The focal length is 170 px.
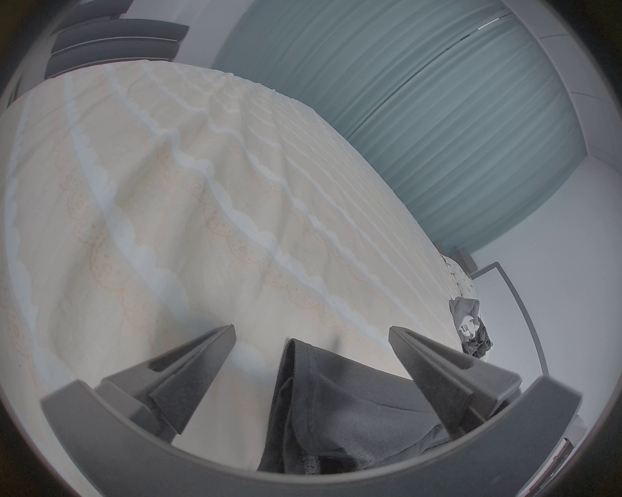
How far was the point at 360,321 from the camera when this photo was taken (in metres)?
0.156

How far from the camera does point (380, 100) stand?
965 mm

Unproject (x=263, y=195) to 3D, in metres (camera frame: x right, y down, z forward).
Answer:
(-0.044, -0.050, 0.151)

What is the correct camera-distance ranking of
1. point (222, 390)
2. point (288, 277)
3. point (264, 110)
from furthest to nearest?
point (264, 110) → point (288, 277) → point (222, 390)

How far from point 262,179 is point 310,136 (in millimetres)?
344

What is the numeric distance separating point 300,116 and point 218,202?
598mm

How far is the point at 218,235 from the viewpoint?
100 millimetres

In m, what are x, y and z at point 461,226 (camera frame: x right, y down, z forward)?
(1.490, -0.218, 1.308)

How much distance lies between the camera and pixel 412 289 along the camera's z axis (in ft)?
0.993

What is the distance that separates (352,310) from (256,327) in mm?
97

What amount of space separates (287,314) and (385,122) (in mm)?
1524

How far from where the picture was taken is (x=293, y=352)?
0.313 ft

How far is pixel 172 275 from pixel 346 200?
285mm

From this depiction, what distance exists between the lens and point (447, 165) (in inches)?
41.72

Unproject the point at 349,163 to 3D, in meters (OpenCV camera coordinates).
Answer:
(0.136, -0.297, 0.539)

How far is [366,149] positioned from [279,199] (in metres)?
1.401

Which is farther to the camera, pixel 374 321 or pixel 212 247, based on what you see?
pixel 374 321

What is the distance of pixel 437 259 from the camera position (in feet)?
2.935

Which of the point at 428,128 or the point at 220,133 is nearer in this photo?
the point at 220,133

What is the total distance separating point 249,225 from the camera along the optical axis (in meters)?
0.122

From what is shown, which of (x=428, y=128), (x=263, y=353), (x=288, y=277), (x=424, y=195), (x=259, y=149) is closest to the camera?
(x=263, y=353)

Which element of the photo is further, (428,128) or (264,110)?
(428,128)

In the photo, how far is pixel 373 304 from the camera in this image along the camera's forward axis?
18.5 cm
